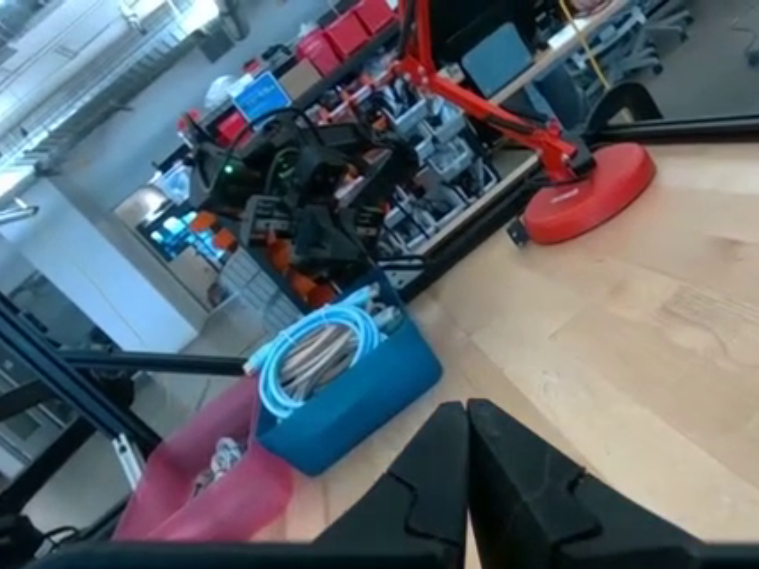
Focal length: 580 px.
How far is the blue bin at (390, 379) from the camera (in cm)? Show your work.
Real span: about 17.3 cm
Edges: (288, 461), (415, 323)
Span in the image = sqrt((415 - 288)^2 + (461 - 323)^2) = 188 px
Depth = focal length * real span / span in the image = 580 * 17.3 / 188 = 53.4 cm
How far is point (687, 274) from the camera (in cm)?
41.5
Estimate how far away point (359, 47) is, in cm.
216.5
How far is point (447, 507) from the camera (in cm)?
6.4
